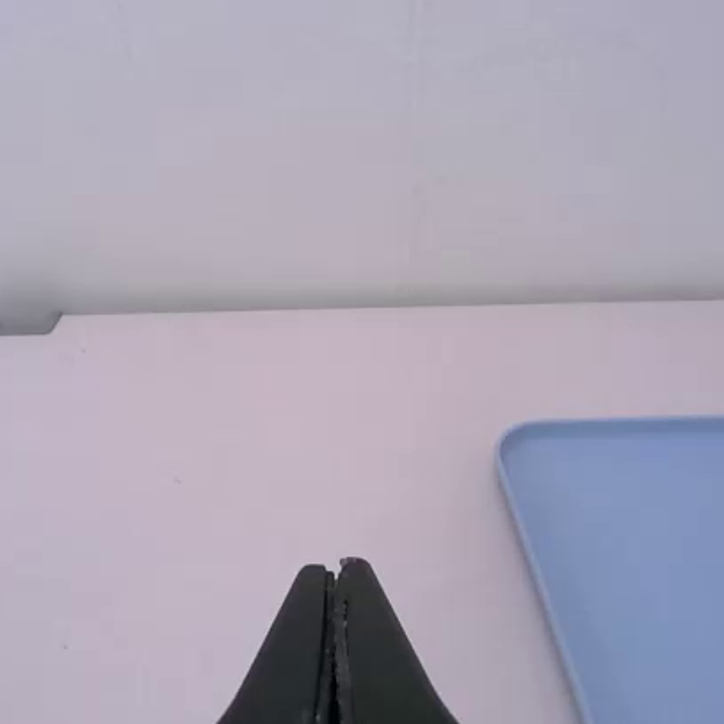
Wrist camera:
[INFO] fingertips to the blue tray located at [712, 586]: 31 centimetres
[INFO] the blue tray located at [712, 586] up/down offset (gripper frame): 18 centimetres down
